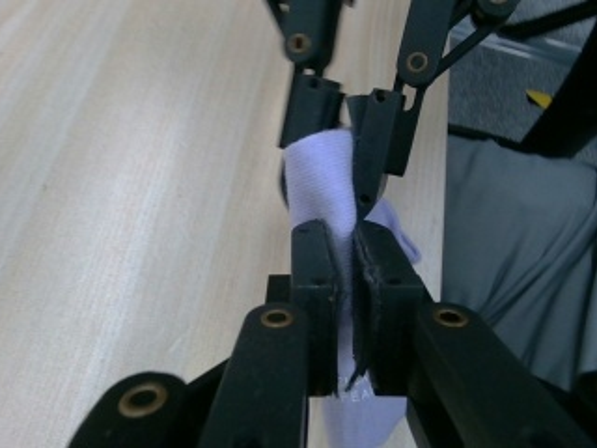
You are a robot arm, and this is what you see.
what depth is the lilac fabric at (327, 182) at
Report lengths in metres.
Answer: It's 0.087 m away.
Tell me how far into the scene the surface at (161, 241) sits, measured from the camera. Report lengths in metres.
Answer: Maybe 0.183 m.
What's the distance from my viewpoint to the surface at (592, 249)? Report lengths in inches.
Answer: I'd estimate 10.5 in.
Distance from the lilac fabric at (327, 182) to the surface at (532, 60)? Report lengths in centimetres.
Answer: Straight line: 135.6 cm.
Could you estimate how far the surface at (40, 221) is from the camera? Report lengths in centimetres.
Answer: Roughly 17.7 cm from the viewpoint.
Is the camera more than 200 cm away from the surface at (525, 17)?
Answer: No.
